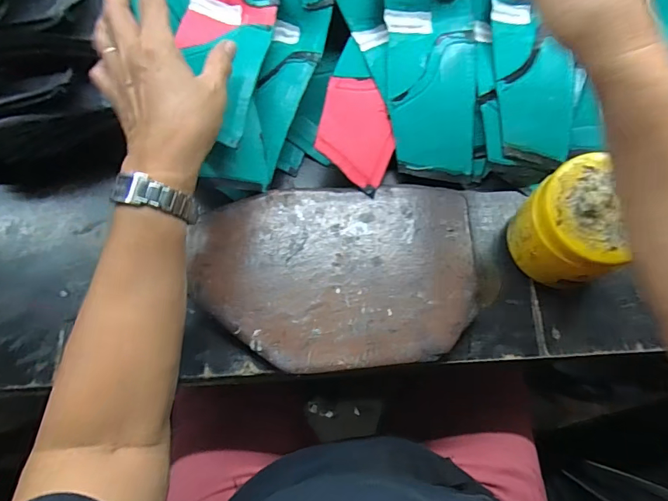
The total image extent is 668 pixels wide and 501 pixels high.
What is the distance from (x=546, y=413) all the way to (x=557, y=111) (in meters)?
0.596

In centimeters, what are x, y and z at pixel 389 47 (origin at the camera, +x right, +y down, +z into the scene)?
(5.4, -19.9, 42.3)

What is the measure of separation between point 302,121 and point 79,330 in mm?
283

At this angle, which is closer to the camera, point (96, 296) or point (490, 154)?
point (96, 296)

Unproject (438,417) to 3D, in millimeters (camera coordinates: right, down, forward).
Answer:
(128, 204, 504)

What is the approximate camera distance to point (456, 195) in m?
0.420

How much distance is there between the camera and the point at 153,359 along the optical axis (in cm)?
29.3

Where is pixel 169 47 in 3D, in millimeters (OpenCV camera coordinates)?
(-115, -141, 303)

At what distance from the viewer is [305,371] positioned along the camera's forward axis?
14.12 inches

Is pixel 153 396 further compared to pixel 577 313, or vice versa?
pixel 577 313

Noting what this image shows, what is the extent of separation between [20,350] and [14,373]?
0.071ft

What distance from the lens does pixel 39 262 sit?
41.0 centimetres

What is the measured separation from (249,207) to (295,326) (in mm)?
126

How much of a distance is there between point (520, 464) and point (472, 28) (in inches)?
17.94

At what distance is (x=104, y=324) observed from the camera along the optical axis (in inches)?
11.26

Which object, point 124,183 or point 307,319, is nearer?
point 124,183

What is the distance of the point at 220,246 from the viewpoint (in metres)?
0.401

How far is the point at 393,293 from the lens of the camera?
38.2cm

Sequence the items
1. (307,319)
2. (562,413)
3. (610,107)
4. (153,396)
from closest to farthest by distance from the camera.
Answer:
(610,107)
(153,396)
(307,319)
(562,413)

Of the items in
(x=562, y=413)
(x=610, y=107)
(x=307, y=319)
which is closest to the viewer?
(x=610, y=107)

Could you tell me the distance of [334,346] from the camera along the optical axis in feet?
1.200

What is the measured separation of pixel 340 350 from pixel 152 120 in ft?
0.753

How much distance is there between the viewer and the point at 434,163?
1.412ft
